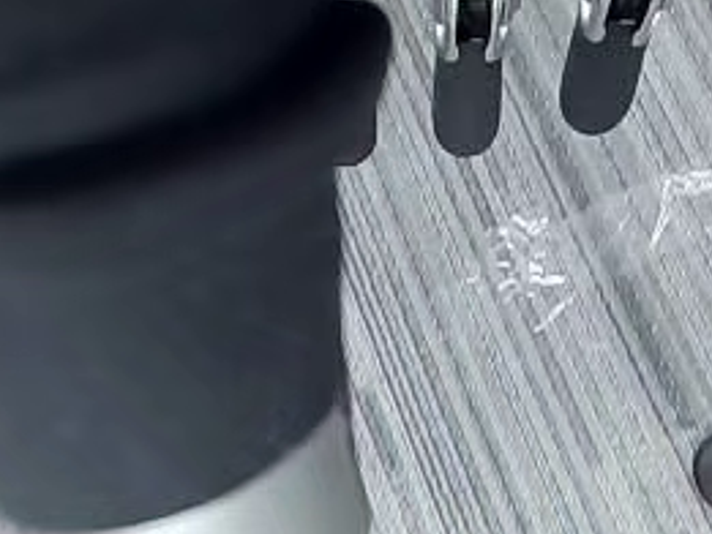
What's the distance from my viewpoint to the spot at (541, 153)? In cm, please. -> About 61.9 centimeters
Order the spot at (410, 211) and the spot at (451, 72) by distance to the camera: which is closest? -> The spot at (451, 72)
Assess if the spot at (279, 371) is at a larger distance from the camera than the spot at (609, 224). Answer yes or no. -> No
